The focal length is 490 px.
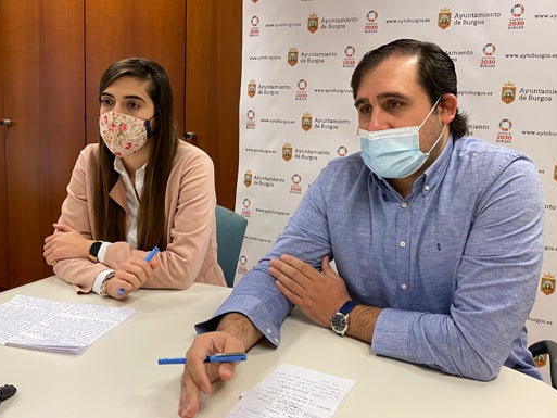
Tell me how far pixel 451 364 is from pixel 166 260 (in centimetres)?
95

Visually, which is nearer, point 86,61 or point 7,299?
point 7,299

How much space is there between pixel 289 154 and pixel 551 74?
1.45 metres

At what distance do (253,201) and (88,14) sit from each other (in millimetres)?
2000

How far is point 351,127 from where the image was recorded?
2803 mm

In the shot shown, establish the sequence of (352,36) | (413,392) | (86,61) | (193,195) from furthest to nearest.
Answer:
(86,61), (352,36), (193,195), (413,392)

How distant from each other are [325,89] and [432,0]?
73 cm

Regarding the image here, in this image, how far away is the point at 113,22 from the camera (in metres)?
3.65

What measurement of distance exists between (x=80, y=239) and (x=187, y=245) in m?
0.39

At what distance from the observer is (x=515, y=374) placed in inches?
44.2

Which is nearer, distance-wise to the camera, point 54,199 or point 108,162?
point 108,162

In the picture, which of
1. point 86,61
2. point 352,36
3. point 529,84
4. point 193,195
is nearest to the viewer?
point 193,195

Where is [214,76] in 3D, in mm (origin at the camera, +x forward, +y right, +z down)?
(3313, -429, -888)

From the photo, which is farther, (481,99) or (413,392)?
(481,99)

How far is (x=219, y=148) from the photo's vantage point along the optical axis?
3.35m

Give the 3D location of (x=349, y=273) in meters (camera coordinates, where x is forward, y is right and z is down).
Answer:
(1.47, 0.21, 0.19)

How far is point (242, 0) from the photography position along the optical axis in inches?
124

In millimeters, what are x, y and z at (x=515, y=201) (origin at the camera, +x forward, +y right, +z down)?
(1215, 591, -19)

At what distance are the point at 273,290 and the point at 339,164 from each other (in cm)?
49

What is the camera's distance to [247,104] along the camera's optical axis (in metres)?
3.15

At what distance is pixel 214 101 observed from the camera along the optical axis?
3336 mm

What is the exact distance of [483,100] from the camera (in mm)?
2464

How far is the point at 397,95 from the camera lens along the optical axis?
4.59 ft
